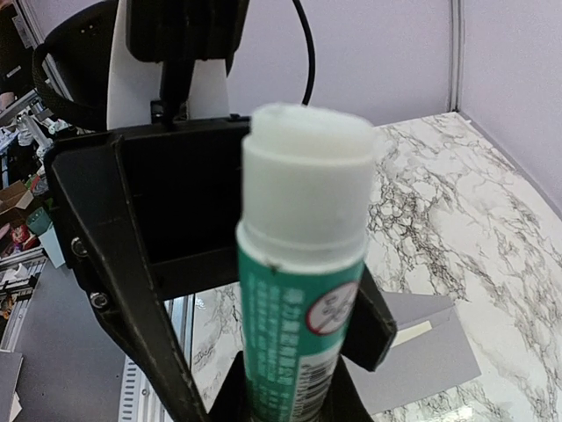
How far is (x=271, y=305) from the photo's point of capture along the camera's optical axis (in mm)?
43

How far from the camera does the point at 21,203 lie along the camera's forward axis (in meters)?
1.999

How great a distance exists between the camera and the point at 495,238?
1.394 ft

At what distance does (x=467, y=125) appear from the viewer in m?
0.662

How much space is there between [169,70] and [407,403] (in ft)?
1.338

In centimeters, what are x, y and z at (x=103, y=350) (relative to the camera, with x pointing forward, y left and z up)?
(45.0, 30.9, -25.5)

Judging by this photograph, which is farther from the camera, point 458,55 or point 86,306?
point 458,55

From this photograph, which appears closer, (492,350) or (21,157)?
(492,350)

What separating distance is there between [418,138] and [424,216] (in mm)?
262

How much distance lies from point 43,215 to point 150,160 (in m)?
2.605

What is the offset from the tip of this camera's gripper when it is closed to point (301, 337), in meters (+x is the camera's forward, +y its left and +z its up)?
(-0.049, -0.003, 0.032)

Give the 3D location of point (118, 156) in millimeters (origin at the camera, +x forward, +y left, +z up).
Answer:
(77, 43, 15)

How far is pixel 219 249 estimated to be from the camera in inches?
4.74

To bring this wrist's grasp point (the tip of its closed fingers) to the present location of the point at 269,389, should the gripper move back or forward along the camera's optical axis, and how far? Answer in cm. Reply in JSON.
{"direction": "back", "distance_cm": 4.0}

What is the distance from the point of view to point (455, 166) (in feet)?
1.866

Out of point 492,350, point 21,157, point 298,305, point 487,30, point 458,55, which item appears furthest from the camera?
point 21,157

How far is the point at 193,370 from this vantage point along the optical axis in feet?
1.306

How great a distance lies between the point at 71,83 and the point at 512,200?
669 millimetres

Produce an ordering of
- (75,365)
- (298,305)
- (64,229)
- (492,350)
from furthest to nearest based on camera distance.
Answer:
(75,365) > (492,350) > (64,229) > (298,305)

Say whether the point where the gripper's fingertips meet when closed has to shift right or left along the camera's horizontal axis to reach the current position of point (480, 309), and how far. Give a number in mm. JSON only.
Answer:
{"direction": "right", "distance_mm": 299}

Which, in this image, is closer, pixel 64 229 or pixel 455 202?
pixel 64 229

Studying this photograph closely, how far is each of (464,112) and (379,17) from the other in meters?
0.368

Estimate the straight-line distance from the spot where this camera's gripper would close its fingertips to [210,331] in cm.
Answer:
39.0

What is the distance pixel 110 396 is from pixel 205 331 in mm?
207

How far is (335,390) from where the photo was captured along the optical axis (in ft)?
0.210

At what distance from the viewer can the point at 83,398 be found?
38.2cm

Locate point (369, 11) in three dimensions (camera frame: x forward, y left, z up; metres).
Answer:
(0.594, -0.228, 0.470)
